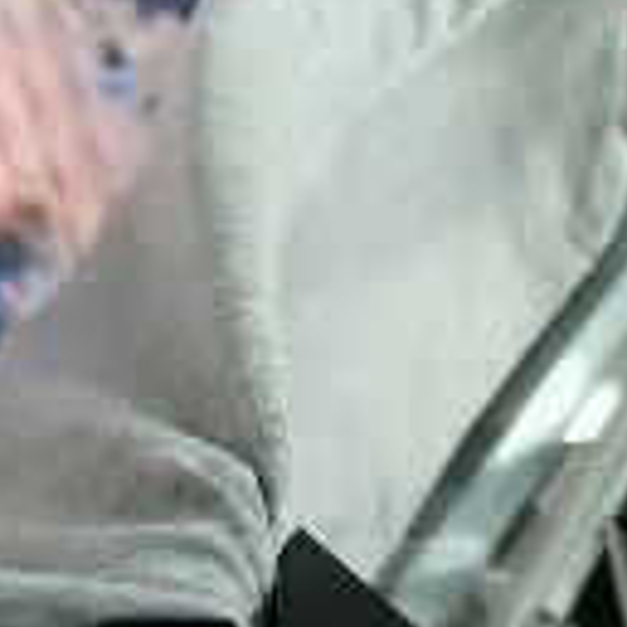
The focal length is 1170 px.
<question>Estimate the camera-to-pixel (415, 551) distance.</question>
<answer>58.0 centimeters or so.</answer>
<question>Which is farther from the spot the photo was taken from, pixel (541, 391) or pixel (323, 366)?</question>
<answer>That would be pixel (541, 391).</answer>
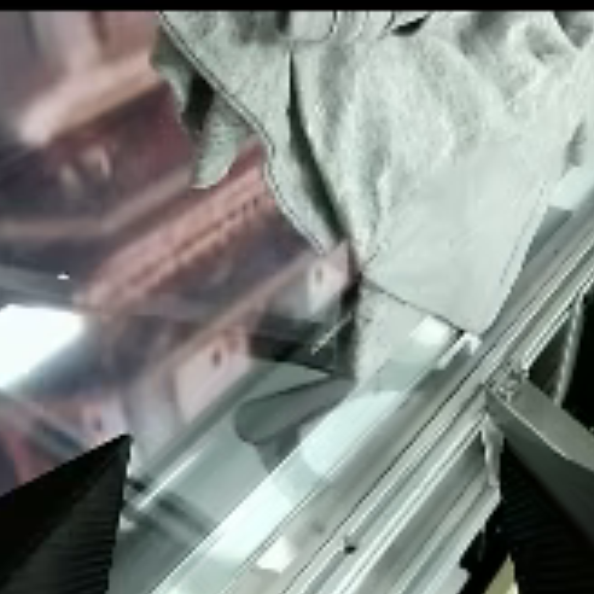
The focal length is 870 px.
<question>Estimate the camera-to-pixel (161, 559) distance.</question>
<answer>31.6 centimeters or so.</answer>
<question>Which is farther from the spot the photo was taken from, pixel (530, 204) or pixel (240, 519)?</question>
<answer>That would be pixel (530, 204).</answer>
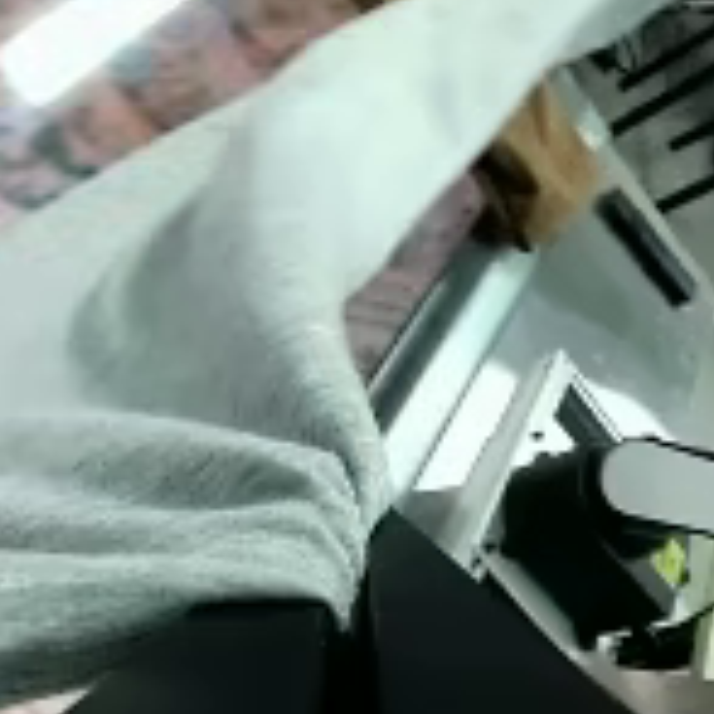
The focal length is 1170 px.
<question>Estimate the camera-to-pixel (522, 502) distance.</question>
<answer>84.2 centimeters or so.</answer>
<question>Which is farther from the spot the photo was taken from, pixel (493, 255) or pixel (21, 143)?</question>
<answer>That would be pixel (493, 255).</answer>
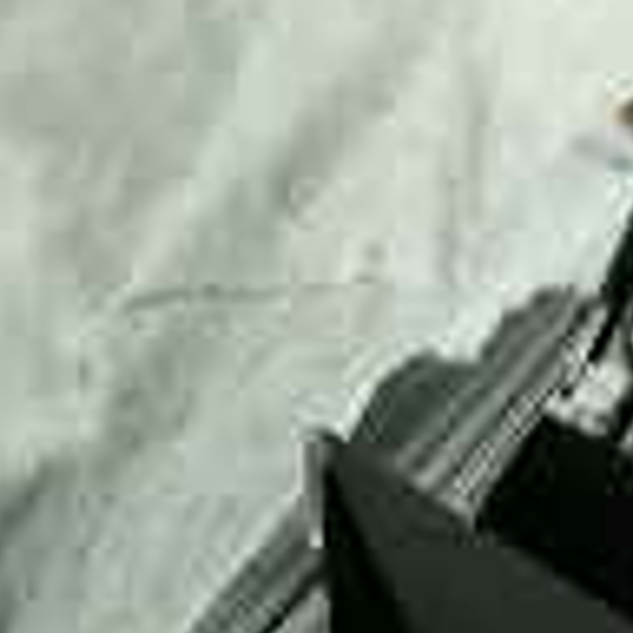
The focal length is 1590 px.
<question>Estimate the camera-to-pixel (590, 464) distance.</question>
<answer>66.0 centimeters or so.</answer>
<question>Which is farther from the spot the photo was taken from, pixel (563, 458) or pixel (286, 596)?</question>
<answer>That would be pixel (563, 458).</answer>
